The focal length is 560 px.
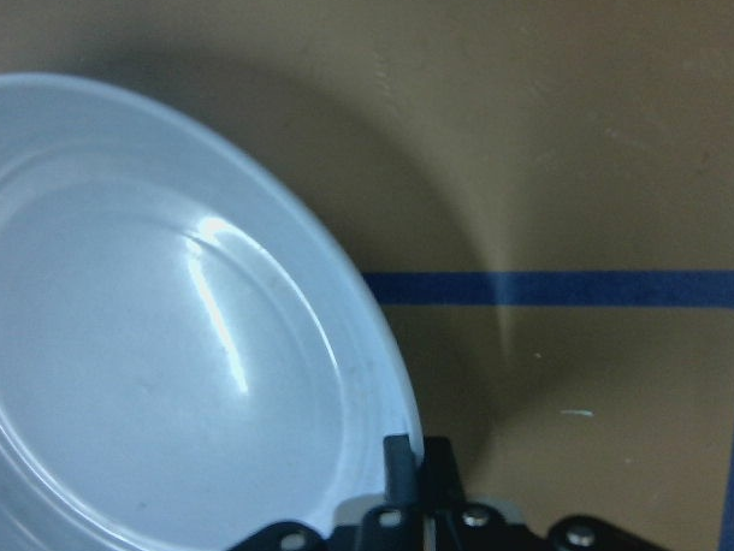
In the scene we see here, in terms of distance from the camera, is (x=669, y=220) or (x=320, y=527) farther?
(x=320, y=527)

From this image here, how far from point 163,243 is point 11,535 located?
157 mm

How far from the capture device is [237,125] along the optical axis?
0.514 feet

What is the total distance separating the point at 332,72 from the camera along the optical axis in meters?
0.145

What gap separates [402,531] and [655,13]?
0.402ft

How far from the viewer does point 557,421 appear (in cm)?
15.9

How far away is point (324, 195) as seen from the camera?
156 mm

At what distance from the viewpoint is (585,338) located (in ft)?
0.490

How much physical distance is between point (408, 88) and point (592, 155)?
0.048m

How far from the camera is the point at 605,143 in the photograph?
0.436ft

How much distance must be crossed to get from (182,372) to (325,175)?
9.6cm

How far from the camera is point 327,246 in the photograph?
0.526ft

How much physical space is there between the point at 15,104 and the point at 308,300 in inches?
4.18

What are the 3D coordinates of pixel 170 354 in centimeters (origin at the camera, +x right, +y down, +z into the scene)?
(-7.0, 2.8, 20.1)

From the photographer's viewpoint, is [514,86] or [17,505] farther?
[17,505]

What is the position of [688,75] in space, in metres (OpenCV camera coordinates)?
(0.072, -0.045, 0.124)

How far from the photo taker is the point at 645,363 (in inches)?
5.79

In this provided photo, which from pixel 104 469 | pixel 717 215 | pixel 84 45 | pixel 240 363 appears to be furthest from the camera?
pixel 104 469

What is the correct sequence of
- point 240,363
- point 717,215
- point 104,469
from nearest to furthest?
point 717,215 → point 240,363 → point 104,469

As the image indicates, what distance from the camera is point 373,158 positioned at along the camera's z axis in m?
0.149

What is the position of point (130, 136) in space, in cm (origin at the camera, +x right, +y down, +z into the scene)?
(-7.1, -4.2, 17.0)

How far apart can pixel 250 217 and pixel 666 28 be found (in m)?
0.120
